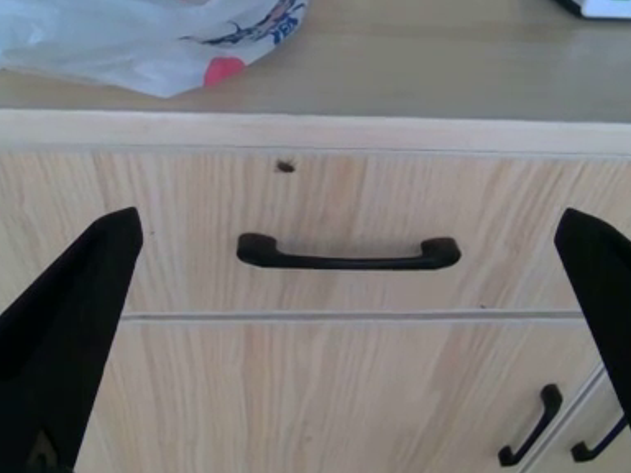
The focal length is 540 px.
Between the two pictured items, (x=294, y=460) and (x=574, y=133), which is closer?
(x=574, y=133)

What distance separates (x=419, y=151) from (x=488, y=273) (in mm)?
112

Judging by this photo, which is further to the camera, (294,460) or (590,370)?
(294,460)

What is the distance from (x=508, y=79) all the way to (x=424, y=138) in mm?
76

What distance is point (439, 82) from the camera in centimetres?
30.1

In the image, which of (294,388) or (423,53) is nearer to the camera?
(423,53)

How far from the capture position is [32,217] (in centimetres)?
29.8

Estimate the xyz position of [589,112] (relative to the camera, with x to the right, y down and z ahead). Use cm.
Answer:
(14.6, -6.6, 28.8)

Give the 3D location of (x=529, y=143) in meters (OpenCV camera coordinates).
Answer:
(0.112, -0.048, 0.282)

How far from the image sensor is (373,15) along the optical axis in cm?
36.7

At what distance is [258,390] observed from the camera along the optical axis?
0.42 m

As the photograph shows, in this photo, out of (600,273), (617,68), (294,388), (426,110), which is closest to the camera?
(600,273)

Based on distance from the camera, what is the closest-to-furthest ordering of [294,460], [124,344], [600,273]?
[600,273], [124,344], [294,460]

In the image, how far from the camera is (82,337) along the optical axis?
0.312 ft

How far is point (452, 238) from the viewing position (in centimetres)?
32.6

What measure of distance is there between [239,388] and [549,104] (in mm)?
296

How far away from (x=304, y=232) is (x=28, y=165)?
0.492ft

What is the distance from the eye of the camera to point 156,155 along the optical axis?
275mm

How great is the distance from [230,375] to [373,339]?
11.3 cm

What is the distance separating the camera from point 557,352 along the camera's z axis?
417mm

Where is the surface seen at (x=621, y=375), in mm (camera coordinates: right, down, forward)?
(59, 27, 102)

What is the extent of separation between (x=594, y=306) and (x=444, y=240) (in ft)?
0.70

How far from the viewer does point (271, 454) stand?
495mm
